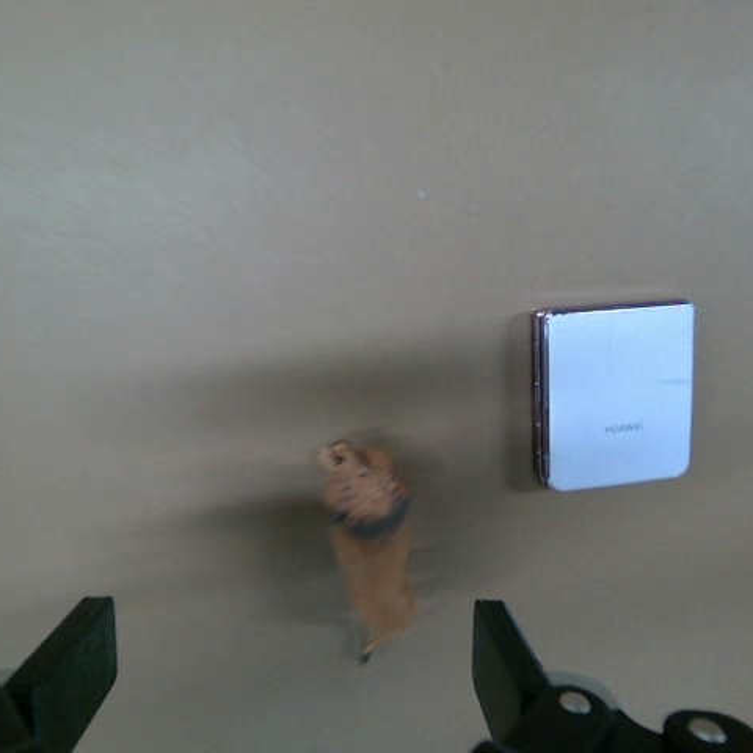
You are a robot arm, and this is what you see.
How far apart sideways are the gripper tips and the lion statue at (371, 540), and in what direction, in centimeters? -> right: 2.4 cm
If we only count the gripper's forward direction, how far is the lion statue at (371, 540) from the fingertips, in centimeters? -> 6.7 cm
